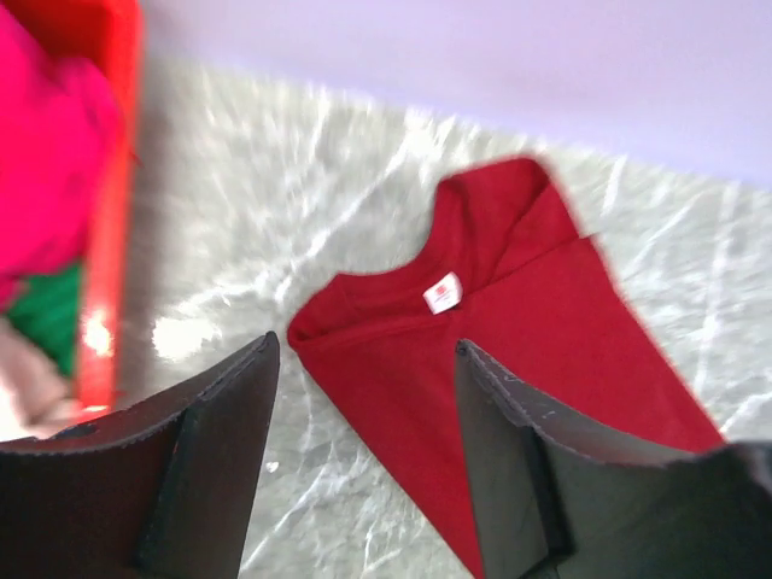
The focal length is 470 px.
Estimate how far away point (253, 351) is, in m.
0.126
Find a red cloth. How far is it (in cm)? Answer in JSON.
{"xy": [539, 306], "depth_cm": 38.3}
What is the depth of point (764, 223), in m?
0.499
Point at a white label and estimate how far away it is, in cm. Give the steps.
Pixel: (443, 294)
Opposite edges: (428, 304), (460, 284)
Size in the image = sqrt((460 - 428)**2 + (304 - 284)**2) = 38 px
True size ~ 3.0 cm
Depth = focal length * true size / size in the image = 470 * 3.0 / 38 = 37.1 cm
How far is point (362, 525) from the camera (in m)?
0.331
